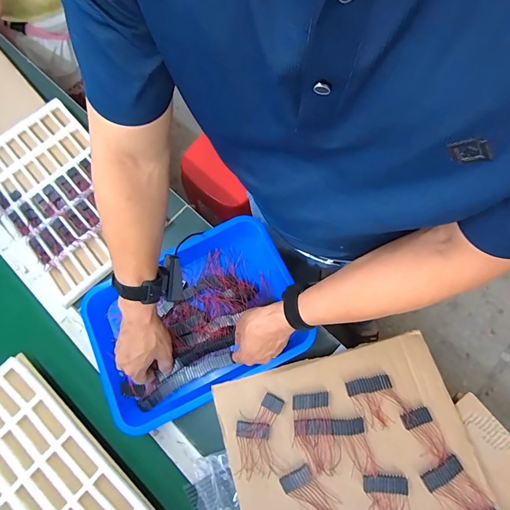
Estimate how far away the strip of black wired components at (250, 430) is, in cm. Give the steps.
Edges: (236, 428), (269, 431)
Physical size ≈ 5.2 cm
Size in the image = √((269 − 236)² + (431 − 428)²) = 33 px
Focal length ≈ 330 px
Distance from the camera = focal length × physical size / size in the image = 330 × 5.2 / 33 = 52.0 cm
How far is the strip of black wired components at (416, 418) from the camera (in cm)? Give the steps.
Edges: (402, 422), (430, 412)
Physical size ≈ 4.5 cm
Size in the image = √((430 − 402)² + (422 − 412)²) = 30 px
Distance from the camera = focal length × physical size / size in the image = 330 × 4.5 / 30 = 49.5 cm
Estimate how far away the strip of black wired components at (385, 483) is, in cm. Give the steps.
Edges: (363, 482), (408, 485)
Physical size ≈ 6.5 cm
Size in the image = √((408 − 363)² + (485 − 482)²) = 45 px
Distance from the camera = focal length × physical size / size in the image = 330 × 6.5 / 45 = 47.7 cm
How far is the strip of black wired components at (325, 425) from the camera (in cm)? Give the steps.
Edges: (294, 428), (364, 426)
Physical size ≈ 10.8 cm
Size in the image = √((364 − 294)² + (428 − 426)²) = 70 px
Distance from the camera = focal length × physical size / size in the image = 330 × 10.8 / 70 = 50.9 cm
